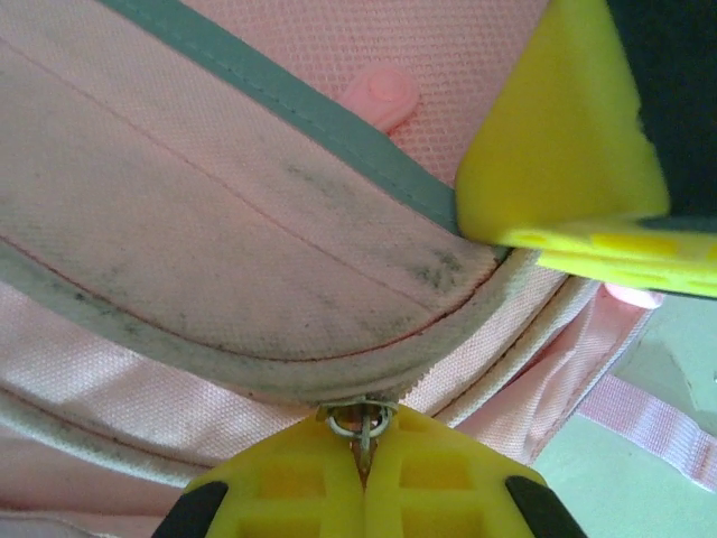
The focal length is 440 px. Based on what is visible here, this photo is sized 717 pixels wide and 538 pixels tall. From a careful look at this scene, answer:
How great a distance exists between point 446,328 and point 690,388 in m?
0.225

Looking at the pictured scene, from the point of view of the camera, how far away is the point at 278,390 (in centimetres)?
7.3

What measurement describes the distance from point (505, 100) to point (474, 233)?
2.2 cm

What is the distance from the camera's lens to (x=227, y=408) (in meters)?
0.089

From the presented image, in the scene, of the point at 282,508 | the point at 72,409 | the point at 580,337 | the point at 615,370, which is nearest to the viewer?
the point at 282,508

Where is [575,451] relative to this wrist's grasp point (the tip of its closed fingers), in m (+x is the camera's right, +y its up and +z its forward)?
(0.103, -0.055, 0.119)

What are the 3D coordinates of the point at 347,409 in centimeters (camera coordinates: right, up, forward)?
(-0.2, -2.8, 8.5)

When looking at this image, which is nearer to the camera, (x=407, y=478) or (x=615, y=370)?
(x=407, y=478)

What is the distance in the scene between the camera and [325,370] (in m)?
0.074

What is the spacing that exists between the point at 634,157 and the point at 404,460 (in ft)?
0.176

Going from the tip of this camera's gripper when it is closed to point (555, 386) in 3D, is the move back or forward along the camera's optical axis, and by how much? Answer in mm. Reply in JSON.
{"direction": "forward", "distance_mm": 55}

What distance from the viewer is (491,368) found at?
4.39 inches

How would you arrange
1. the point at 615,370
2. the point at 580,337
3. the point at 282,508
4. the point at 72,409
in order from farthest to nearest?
the point at 615,370 → the point at 580,337 → the point at 72,409 → the point at 282,508

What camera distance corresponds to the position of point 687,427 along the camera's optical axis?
223 millimetres

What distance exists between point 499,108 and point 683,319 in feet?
0.759

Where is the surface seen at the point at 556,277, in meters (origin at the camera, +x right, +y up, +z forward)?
(0.048, -0.003, 0.107)

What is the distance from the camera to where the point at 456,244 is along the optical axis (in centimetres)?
8.0

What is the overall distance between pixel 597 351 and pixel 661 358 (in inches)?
4.20

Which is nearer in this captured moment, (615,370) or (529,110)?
(529,110)

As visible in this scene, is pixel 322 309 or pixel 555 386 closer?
pixel 322 309

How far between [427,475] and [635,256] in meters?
0.046

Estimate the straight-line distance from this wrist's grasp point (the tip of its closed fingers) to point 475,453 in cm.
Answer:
2.9

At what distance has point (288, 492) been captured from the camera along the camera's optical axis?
68 millimetres

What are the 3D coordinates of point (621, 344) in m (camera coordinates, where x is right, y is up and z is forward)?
(0.093, -0.028, 0.156)

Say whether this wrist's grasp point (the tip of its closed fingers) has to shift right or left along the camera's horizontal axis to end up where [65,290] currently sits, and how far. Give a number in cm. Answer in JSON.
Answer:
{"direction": "left", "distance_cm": 4.8}

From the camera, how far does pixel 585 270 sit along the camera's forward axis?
7.8 cm

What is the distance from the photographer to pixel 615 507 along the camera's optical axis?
0.693 ft
